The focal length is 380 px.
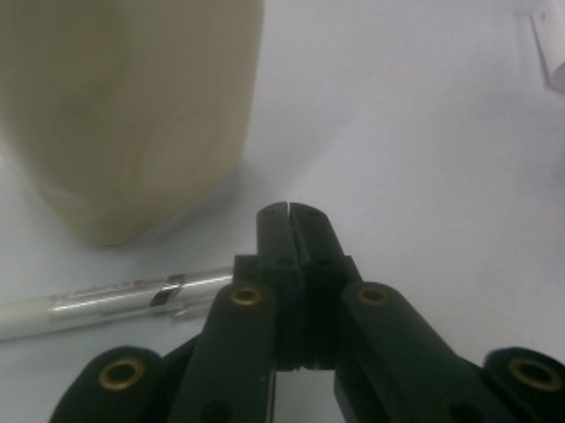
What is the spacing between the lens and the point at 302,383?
12.6cm

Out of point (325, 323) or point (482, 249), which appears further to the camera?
point (482, 249)

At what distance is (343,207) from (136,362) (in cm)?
12.5

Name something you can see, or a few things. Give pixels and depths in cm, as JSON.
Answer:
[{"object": "milky white grip", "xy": [53, 312], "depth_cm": 12.1}]

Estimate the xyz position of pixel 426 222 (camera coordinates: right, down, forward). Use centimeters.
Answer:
(6.2, 0.5, 17.3)

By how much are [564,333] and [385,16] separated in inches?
8.45

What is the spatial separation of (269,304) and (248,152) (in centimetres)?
11.9

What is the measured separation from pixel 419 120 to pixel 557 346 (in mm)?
120

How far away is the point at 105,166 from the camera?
98 mm

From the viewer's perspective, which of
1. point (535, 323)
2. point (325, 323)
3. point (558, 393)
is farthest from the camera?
point (535, 323)

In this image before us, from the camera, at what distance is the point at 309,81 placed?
21.3 centimetres

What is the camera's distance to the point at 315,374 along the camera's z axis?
0.13 meters

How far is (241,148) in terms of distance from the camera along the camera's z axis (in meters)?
0.16

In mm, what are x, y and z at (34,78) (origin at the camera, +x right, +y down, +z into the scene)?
(-49, -26, 71)

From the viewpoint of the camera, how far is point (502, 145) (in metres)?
0.21

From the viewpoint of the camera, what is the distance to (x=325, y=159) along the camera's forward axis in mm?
183

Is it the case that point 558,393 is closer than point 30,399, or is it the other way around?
point 558,393

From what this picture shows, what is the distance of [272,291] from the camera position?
0.07m
